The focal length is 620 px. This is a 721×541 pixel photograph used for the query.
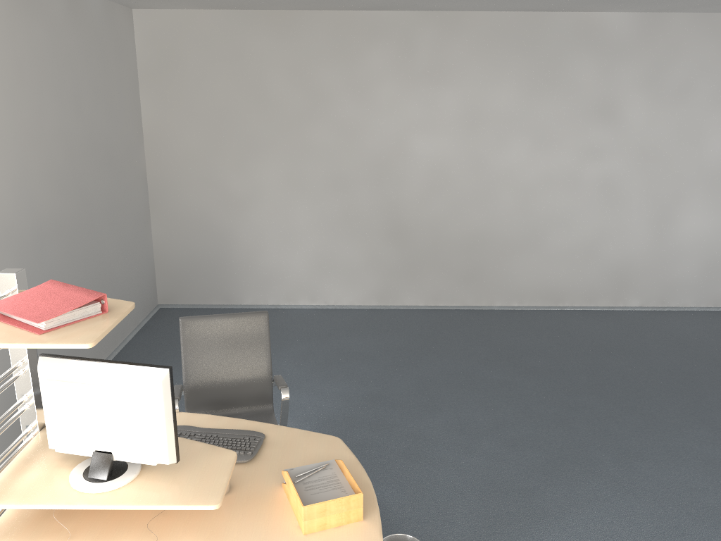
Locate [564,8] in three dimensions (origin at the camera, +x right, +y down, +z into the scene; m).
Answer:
(1.87, -2.40, 5.74)

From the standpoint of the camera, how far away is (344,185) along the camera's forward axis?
21.0ft

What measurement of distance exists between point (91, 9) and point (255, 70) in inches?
61.3

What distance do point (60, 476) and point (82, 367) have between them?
41 centimetres

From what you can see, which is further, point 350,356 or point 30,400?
point 350,356

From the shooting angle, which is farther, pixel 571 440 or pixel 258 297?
pixel 258 297

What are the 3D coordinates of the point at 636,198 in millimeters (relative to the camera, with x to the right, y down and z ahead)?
(2847, -744, 6433)

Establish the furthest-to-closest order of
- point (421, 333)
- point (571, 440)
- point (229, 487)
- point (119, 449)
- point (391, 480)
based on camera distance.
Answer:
point (421, 333) > point (571, 440) > point (391, 480) > point (229, 487) > point (119, 449)

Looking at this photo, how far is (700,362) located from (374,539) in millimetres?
4351

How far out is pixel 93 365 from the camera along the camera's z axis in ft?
7.27

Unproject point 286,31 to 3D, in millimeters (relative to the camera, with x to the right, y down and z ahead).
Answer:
(-713, -2293, 5990)

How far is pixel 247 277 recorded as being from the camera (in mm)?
6657

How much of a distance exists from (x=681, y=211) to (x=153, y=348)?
543cm

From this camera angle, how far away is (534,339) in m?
5.92

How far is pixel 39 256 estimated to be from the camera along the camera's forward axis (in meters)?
4.23

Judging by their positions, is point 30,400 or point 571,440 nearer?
point 30,400

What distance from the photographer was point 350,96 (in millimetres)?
6155

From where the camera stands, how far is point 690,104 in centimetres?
618

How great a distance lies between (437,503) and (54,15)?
4164 mm

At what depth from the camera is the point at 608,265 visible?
6.63m

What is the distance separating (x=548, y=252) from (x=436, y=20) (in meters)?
2.61

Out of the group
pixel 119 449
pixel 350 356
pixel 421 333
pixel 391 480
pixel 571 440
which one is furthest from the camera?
pixel 421 333

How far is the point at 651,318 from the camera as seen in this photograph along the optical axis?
6.48 meters
